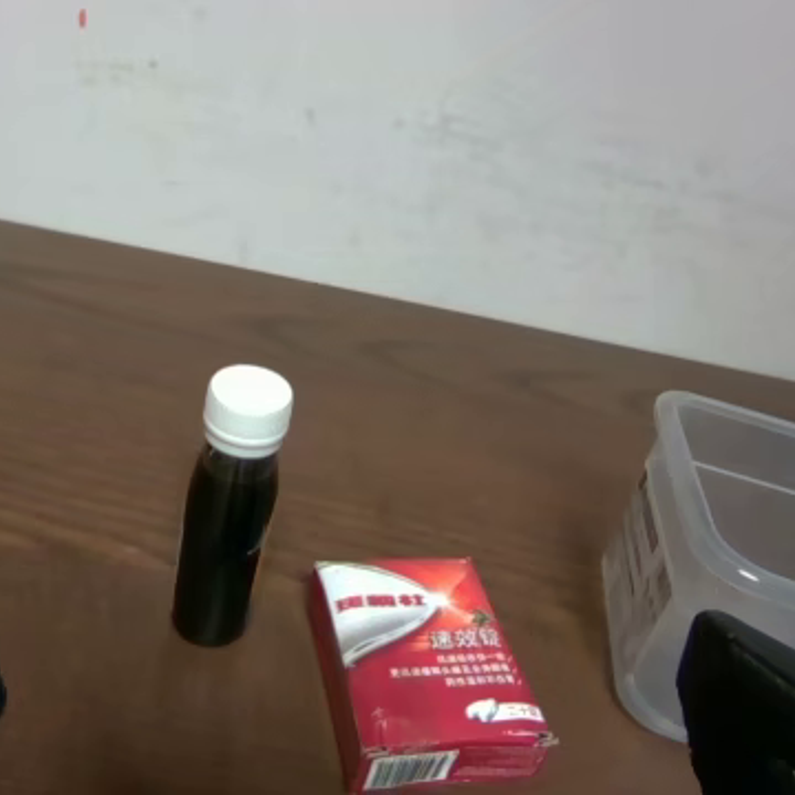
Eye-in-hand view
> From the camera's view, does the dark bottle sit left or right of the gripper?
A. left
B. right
A
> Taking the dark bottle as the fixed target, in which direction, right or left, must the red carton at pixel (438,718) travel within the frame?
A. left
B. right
A
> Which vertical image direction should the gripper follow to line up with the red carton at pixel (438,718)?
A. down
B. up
A
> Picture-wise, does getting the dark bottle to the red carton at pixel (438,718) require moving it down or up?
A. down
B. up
A
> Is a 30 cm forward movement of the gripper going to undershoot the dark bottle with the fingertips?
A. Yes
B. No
B
